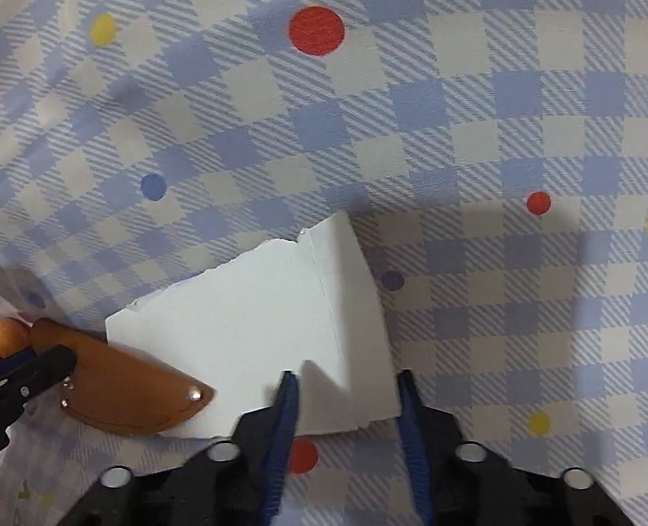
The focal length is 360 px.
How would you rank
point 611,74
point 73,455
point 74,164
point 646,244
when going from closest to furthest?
1. point 611,74
2. point 646,244
3. point 74,164
4. point 73,455

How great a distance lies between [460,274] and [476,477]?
0.081 meters

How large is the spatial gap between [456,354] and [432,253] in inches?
1.82

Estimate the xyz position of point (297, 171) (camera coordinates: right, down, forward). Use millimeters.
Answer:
(-9, -30, 116)

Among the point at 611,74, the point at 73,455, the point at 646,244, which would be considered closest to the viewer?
the point at 611,74

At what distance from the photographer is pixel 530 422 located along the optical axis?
0.114 metres

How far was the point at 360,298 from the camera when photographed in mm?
123

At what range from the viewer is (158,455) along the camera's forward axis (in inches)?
6.04

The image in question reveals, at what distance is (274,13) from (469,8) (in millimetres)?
51

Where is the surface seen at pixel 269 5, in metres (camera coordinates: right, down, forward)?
(-0.016, -0.071, 0.081)

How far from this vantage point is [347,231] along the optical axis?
0.122 metres

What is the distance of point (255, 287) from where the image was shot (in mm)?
145

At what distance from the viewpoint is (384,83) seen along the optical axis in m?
0.091

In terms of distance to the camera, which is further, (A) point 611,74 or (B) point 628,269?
(B) point 628,269

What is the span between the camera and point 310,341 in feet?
0.431

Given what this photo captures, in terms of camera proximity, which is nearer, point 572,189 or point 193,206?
point 572,189

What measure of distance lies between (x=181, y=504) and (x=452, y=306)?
11.8cm

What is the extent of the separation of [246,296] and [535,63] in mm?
133

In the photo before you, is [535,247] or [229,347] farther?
[229,347]

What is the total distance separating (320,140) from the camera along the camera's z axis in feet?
0.350

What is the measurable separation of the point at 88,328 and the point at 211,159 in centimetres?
14.6

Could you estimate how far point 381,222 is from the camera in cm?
12.3

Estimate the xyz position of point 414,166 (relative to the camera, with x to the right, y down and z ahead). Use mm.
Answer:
(28, -30, 107)
